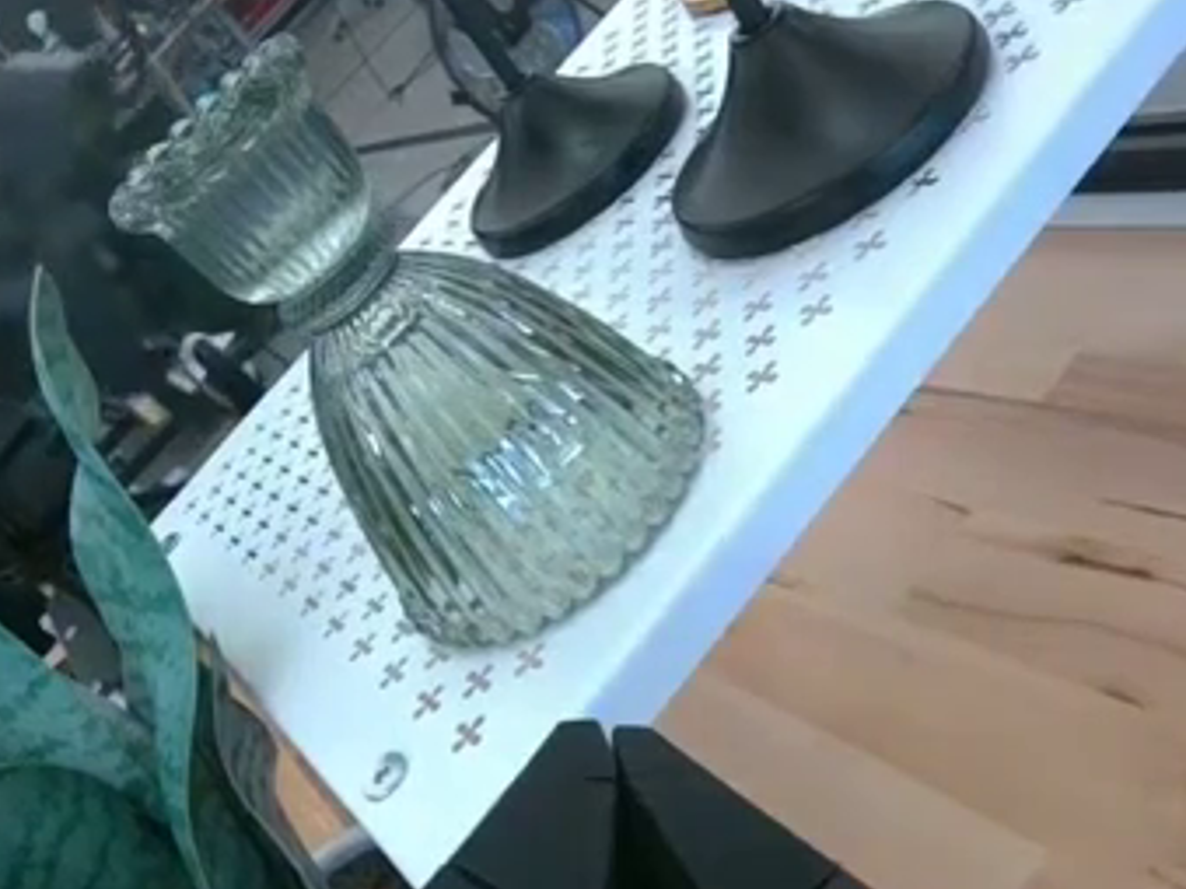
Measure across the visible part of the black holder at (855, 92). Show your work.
Physical span ≈ 4.7 cm
Opposite edges: (723, 99), (964, 119)
Span in pixels = √((964 - 723)² + (119 - 99)²) = 242 px
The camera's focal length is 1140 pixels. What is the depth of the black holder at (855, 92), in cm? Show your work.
Distance from the camera = focal length × physical span / span in pixels = 1140 × 4.7 / 242 = 22.1 cm
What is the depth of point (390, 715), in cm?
20.9
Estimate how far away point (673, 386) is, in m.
0.206
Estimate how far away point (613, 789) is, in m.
0.087
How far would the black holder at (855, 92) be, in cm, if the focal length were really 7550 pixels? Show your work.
Distance from the camera = focal length × physical span / span in pixels = 7550 × 4.7 / 242 = 146.6 cm
